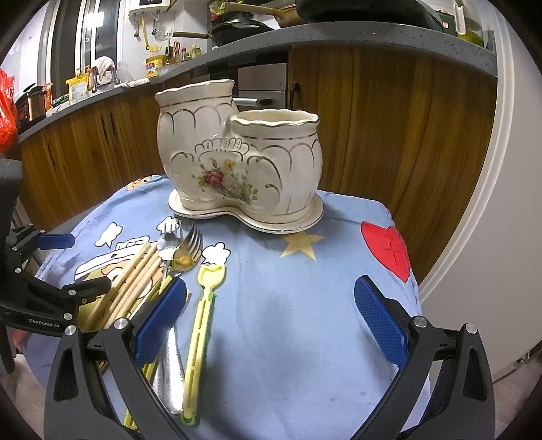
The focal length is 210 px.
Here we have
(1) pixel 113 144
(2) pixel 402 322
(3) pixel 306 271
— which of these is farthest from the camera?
(1) pixel 113 144

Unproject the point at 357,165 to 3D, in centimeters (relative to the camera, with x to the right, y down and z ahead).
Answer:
(17.6, -11.2, 37.8)

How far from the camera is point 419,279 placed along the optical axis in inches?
13.58

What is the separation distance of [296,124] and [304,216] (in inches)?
3.64

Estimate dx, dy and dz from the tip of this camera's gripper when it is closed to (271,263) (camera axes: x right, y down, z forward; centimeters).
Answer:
(0.2, 0.1, 5.9)

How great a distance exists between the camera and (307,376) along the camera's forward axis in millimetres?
106

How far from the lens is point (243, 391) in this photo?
9.8 cm

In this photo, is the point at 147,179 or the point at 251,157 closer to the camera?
the point at 251,157

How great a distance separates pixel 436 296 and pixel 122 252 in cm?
42.5

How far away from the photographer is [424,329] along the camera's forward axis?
5.6 centimetres

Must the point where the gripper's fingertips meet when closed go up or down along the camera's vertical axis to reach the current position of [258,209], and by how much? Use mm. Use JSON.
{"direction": "up", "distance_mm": 48}

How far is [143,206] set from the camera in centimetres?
25.6

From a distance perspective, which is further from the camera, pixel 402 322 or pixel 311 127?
pixel 311 127

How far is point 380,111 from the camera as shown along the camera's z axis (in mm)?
289

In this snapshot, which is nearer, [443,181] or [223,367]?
[223,367]

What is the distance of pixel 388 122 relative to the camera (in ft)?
0.94

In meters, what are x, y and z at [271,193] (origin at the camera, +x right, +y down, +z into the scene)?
(0.002, -0.023, 0.171)

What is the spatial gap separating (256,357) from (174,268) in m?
0.11

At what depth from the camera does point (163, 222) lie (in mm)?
234

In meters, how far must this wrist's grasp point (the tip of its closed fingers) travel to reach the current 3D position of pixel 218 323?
0.06

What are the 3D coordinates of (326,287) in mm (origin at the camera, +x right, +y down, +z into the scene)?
(48, 55, 164)

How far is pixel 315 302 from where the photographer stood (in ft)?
0.51

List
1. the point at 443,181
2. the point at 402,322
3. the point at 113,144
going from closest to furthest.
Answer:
1. the point at 402,322
2. the point at 443,181
3. the point at 113,144

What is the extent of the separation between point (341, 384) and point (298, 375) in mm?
30

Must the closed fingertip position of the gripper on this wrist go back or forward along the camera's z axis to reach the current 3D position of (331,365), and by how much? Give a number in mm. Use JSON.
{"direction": "back", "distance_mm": 18}

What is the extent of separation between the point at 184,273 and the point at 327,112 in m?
0.39

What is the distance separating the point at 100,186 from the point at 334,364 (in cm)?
147.0
